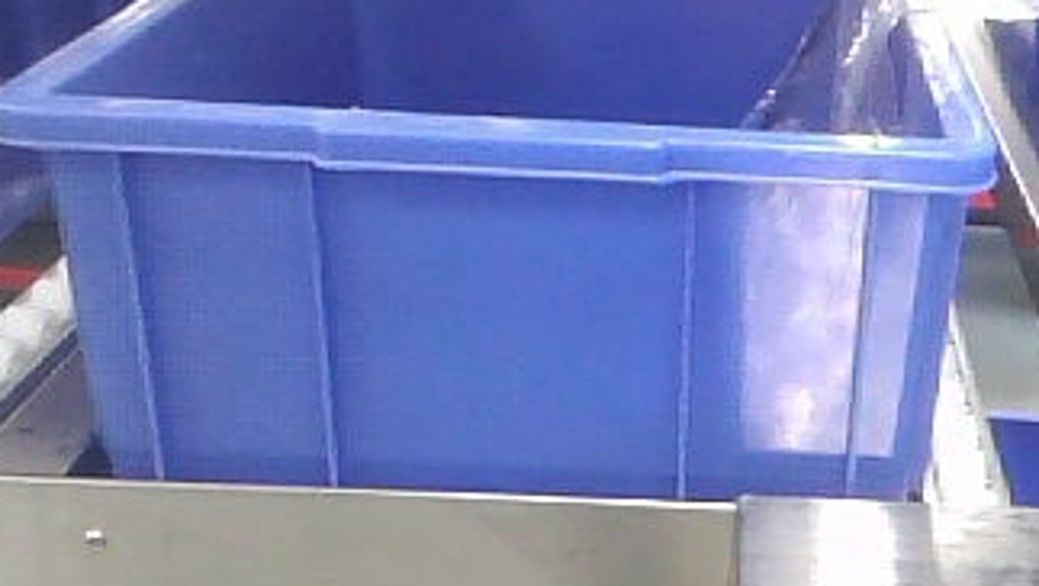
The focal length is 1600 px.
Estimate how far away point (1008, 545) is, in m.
0.551
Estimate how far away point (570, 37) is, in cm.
98.3
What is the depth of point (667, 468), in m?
0.616
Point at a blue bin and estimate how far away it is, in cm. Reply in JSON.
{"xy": [422, 198], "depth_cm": 56.0}
